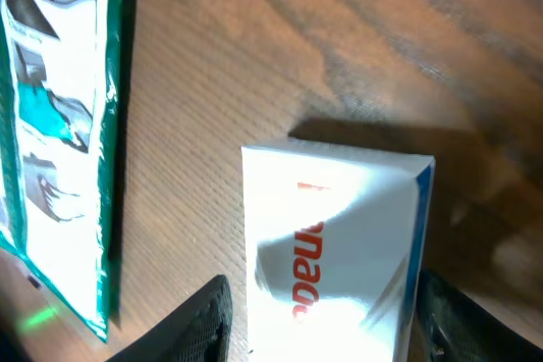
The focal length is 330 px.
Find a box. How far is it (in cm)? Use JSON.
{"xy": [336, 200], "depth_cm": 8.2}
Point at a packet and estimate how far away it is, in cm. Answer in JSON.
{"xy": [58, 33], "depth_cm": 13.8}
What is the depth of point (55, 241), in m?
0.19
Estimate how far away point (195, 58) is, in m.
0.13
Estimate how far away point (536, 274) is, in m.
0.09
